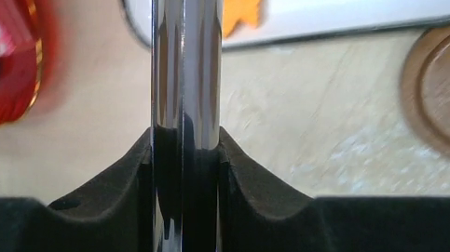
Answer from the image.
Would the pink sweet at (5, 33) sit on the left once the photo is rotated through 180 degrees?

no

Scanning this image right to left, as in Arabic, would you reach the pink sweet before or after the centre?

after

